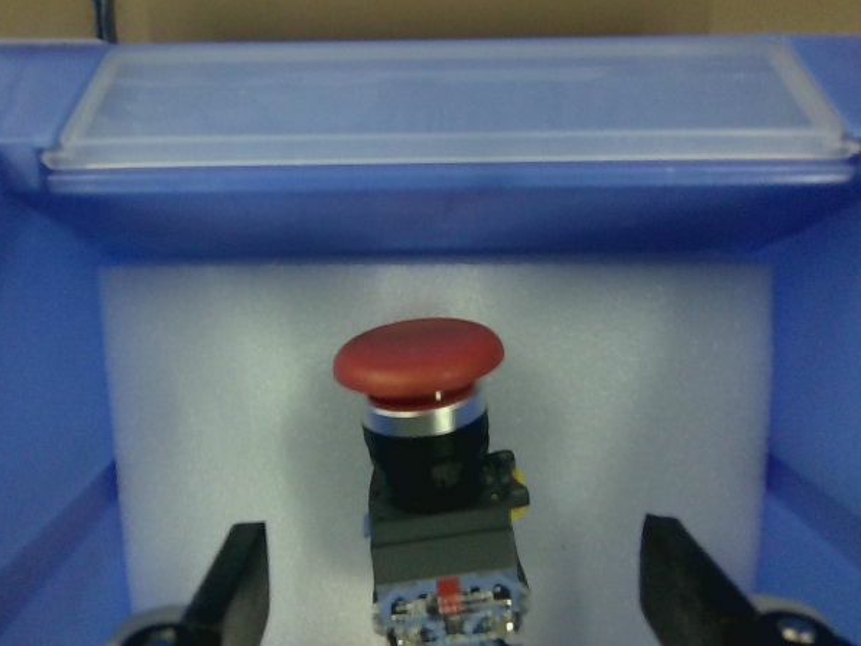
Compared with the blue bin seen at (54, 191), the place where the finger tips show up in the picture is lower.
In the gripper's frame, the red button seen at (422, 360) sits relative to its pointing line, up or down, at 4.6 centimetres up.
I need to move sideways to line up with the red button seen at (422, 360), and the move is 0.7 centimetres to the left.
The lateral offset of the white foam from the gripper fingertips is 4.9 centimetres to the right.
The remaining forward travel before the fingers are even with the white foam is 2.3 centimetres.
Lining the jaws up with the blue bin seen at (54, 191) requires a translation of 8.1 centimetres to the left and 8.2 centimetres up.
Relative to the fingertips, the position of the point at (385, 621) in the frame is lower.
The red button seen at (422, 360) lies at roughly 14.6 centimetres from the camera.
